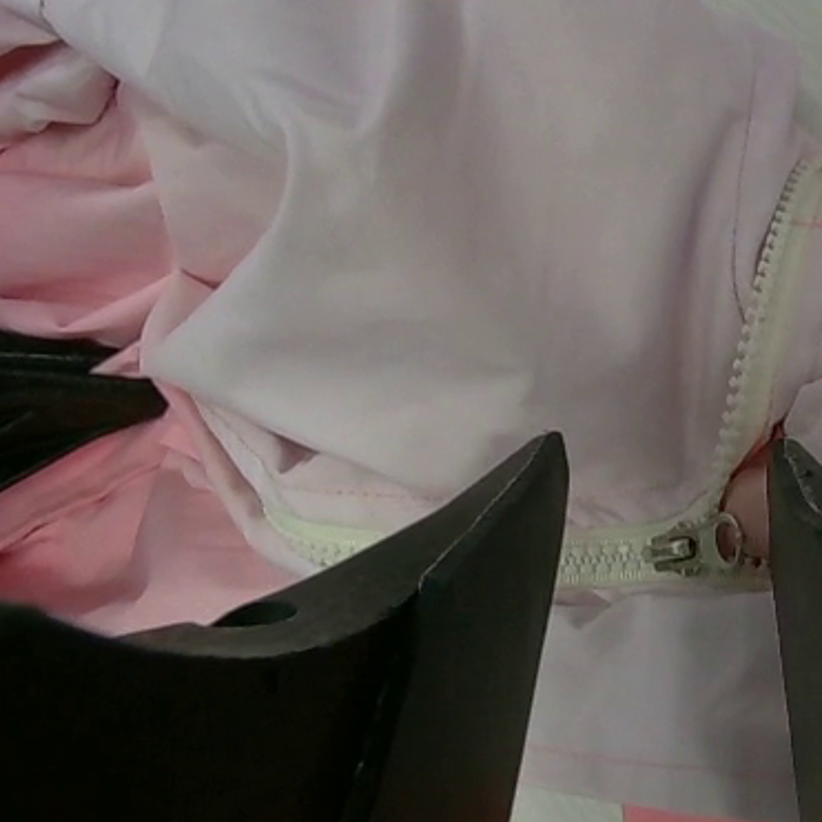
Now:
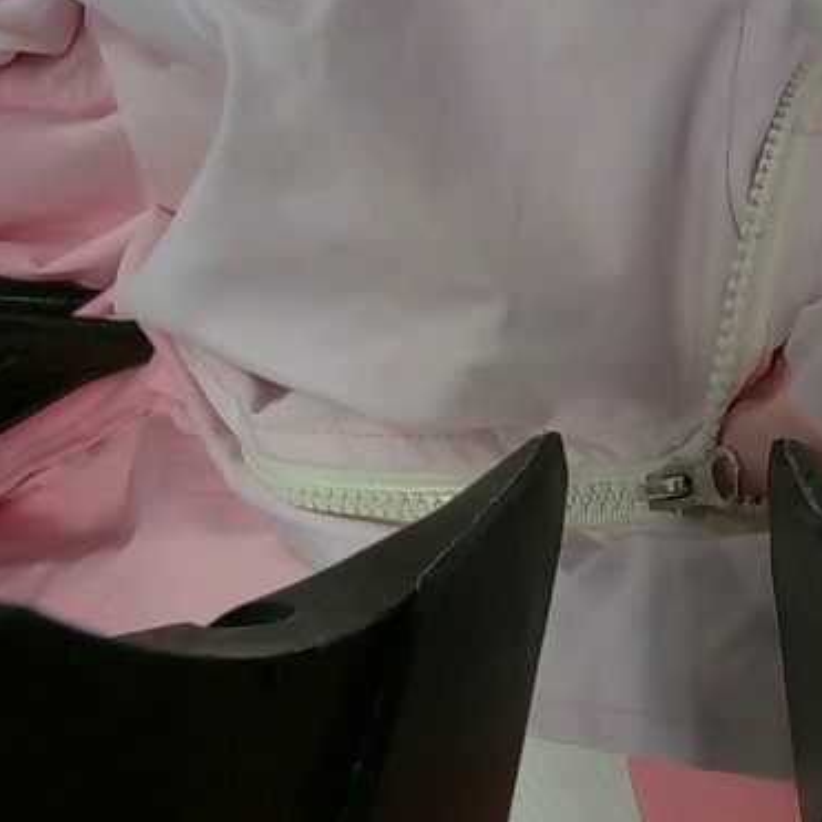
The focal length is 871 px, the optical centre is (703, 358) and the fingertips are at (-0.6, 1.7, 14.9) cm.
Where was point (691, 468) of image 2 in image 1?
[695, 532]
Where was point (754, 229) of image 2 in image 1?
[757, 313]
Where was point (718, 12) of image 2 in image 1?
[726, 117]
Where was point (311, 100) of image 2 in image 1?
[362, 196]
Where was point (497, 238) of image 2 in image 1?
[519, 315]
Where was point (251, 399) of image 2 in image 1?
[277, 461]
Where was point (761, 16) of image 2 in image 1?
[764, 120]
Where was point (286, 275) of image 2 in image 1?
[321, 346]
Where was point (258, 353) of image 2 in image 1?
[289, 417]
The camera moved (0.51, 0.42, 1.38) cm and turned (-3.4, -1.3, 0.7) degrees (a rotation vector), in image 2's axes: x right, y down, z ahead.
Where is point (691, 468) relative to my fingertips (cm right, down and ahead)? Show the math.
In image 1: (695, 532)
Lens distortion: small
With the camera's turn undone = (695, 532) rotated by (3.4, 1.3, -0.7) degrees = (717, 479)
Disparity in x = 717 − 691 = 26 px
Pixels from centre = 717 − 703 = 14 px
Depth = (focal length × move right − pixels from centre × move ahead) / disparity = (871 × 0.51 − 14 × 1.38) / 26 = (444.21 − 19.32) / 26 = 424.89 / 26 = 16.3 cm
Right of the camera = (x − centre x) × depth / focal length = (691 − 703) × 16.3 / 871 = -0.2 cm
Down from the camera = (y − centre y) × depth / focal length = (468 − 358) × 16.3 / 871 = 2.1 cm
Offset = (right, down, depth) − fingertips = (-0.2, 2.1, 16.3) − (-0.6, 1.7, 14.9) = (0.4, 0.4, 1.4) cm
Between the fingers? maybe
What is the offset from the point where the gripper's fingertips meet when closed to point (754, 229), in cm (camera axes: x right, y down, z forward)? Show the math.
In image 1: (757, 313)
Lens distortion: small
With the camera's turn undone = (757, 313) rotated by (3.4, 1.3, -0.7) degrees = (776, 260)
Disparity in y = 260 − 229 = 31 px
Pixels from centre = 260 − 358 = -98 px
Depth = (focal length × move down − pixels from centre × move ahead) / disparity = (871 × 0.42 − (-98) × 1.38) / 31 = (365.82 − (-135.24)) / 31 = 501.06 / 31 = 16.2 cm
Right of the camera = (x − centre x) × depth / focal length = (754 − 703) × 16.2 / 871 = 0.9 cm
Down from the camera = (y − centre y) × depth / focal length = (229 − 358) × 16.2 / 871 = -2.4 cm
Offset = (right, down, depth) − fingertips = (0.9, -2.4, 16.2) − (-0.6, 1.7, 14.9) = (1.5, -4.1, 1.3) cm
Between the fingers? no
